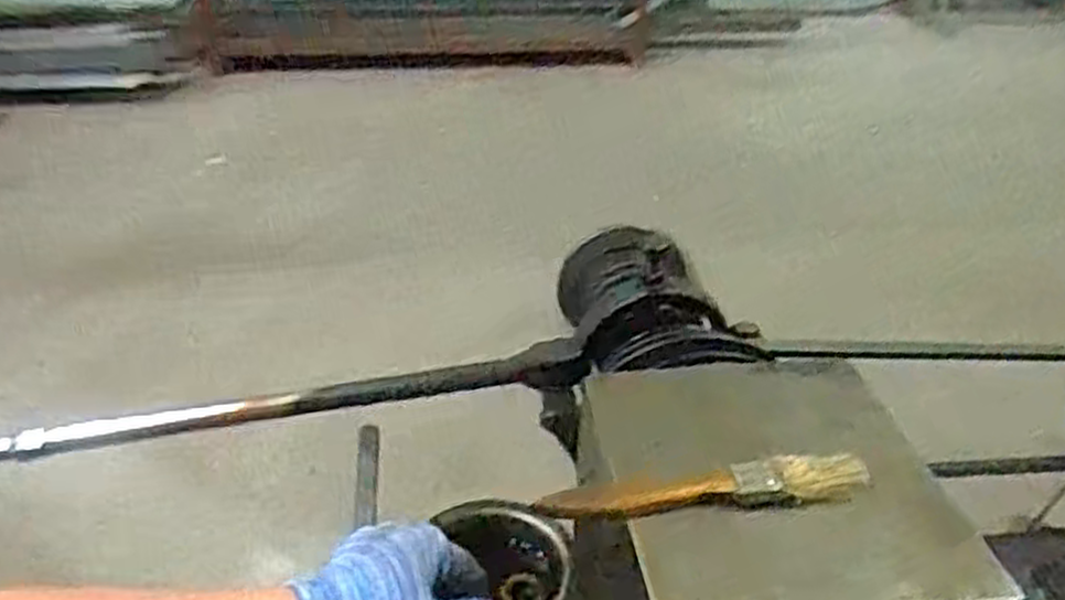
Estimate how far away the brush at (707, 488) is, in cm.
40.1
